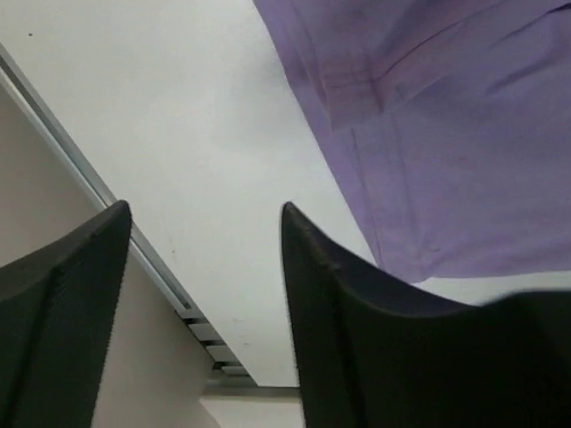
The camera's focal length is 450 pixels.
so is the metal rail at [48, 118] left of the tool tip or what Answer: yes
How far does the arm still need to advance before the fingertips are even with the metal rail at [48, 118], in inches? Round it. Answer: About 5in.
